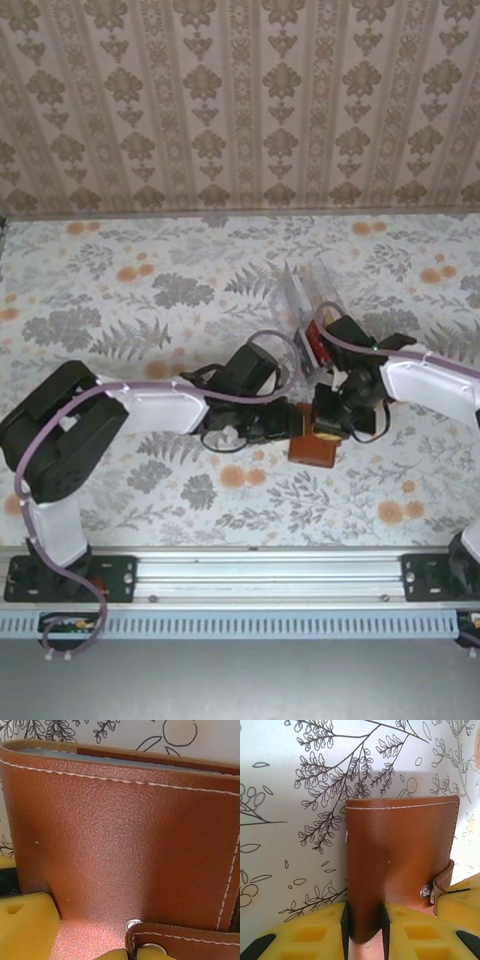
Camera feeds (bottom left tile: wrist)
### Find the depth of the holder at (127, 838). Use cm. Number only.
8.2

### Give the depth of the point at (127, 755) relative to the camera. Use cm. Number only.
8.5

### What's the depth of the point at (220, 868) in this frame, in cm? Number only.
7.9

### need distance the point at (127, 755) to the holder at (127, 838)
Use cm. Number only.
2.3

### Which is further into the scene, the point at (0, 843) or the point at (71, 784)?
point at (0, 843)

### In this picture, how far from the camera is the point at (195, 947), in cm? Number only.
8.9

